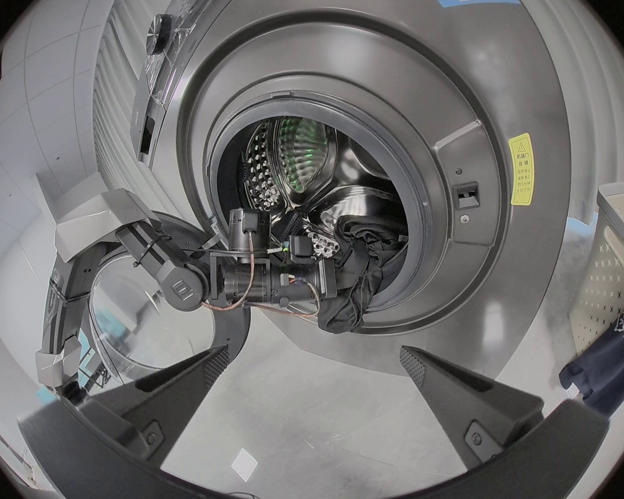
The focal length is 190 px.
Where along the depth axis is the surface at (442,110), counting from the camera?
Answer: 3.7 inches
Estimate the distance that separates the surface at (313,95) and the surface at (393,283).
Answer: 8.6 inches
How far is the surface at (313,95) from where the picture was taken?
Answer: 5.0 inches
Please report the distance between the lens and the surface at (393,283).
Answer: 8.6 inches
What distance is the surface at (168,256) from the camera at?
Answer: 7.1 inches
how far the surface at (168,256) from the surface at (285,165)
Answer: 17.6 inches
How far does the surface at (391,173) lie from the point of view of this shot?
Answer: 5.6 inches
